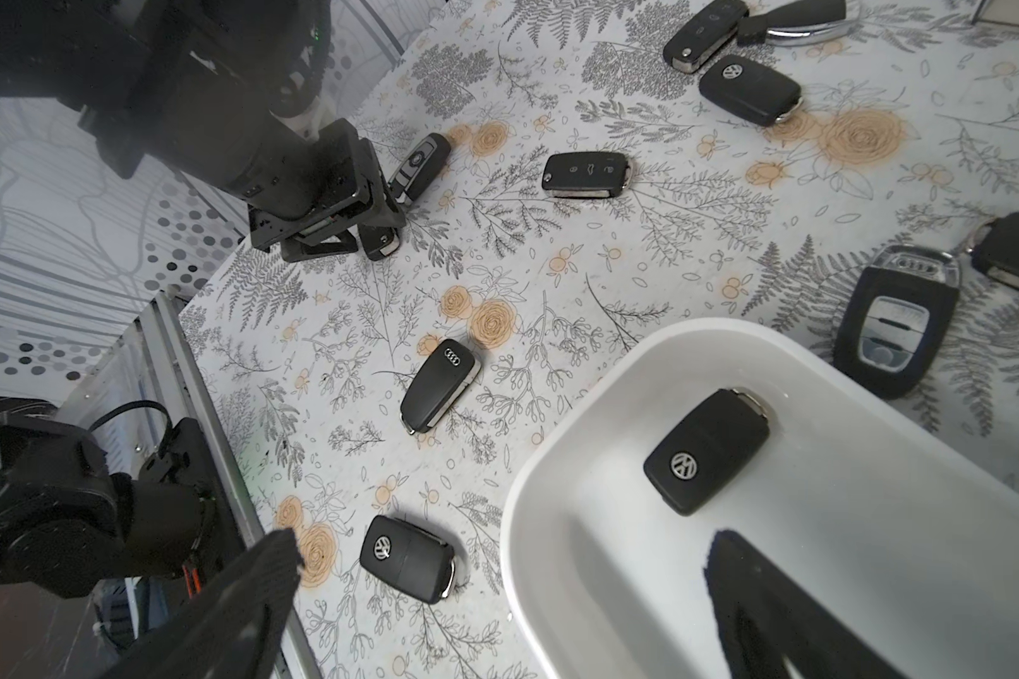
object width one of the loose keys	3.5 centimeters
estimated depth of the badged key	21.8 centimeters
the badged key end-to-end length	6.6 centimeters
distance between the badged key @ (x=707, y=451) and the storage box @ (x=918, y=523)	8.5 centimeters
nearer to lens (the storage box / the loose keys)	the storage box
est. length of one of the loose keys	6.6 centimeters
